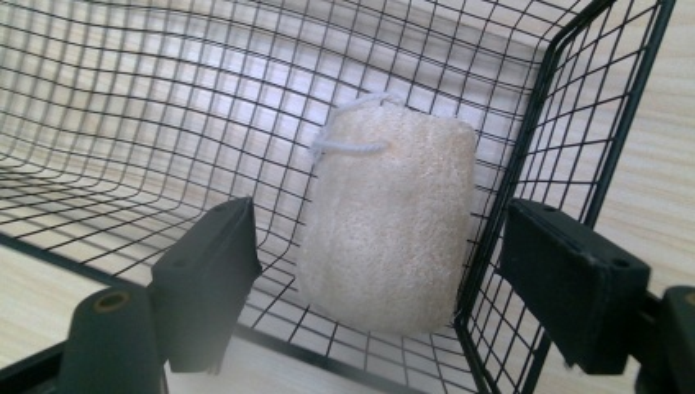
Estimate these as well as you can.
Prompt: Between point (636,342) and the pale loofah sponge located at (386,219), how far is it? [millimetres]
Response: 72 millimetres

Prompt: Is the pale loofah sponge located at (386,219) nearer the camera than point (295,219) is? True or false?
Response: true

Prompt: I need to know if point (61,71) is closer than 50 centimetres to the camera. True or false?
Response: true

